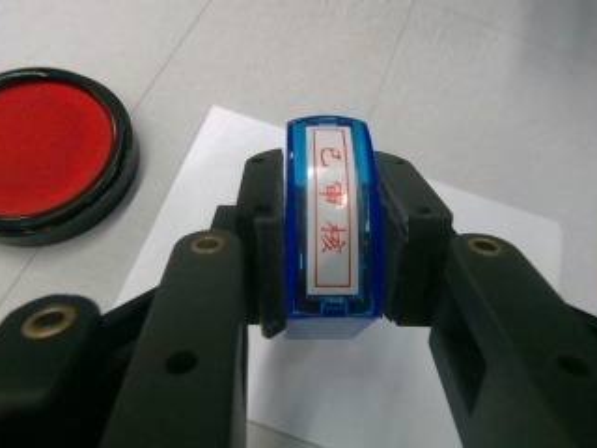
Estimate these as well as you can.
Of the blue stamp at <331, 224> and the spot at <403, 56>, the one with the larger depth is the spot at <403, 56>.
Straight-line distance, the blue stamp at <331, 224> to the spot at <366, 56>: 124 millimeters.
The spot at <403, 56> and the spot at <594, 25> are 110 millimeters apart.
